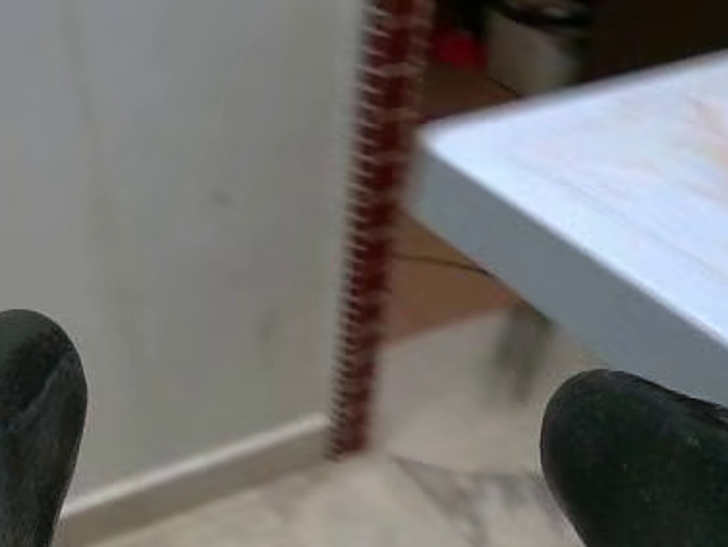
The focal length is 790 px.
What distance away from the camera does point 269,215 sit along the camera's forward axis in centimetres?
91.0

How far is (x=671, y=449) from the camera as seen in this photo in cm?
8.4

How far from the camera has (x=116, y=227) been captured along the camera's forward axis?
813 mm

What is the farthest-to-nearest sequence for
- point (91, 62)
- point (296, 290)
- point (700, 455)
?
1. point (296, 290)
2. point (91, 62)
3. point (700, 455)

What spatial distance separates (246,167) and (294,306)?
0.676ft

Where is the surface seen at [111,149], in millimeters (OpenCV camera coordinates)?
(-256, -124, 782)

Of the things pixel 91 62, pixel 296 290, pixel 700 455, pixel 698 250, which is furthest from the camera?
pixel 296 290

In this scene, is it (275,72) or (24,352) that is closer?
(24,352)

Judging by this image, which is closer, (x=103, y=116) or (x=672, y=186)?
(x=672, y=186)

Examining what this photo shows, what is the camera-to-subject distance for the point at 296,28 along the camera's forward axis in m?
0.845

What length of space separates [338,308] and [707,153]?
2.232 ft

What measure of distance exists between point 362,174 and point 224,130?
174 millimetres

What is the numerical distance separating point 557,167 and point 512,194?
0.022m

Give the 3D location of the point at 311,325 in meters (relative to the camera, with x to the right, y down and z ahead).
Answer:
(-0.070, 0.071, 1.025)

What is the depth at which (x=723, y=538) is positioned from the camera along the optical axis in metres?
0.074

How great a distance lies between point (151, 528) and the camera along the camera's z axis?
1006 millimetres

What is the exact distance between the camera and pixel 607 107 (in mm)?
421

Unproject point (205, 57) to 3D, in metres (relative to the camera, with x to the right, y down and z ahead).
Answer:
(-0.162, -0.218, 0.804)

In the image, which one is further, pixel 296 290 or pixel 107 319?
pixel 296 290

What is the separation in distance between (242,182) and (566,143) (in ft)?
1.784

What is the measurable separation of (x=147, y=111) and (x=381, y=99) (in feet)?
0.858

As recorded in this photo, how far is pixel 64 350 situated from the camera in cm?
9.2

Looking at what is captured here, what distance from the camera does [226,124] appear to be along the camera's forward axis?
83.9 centimetres
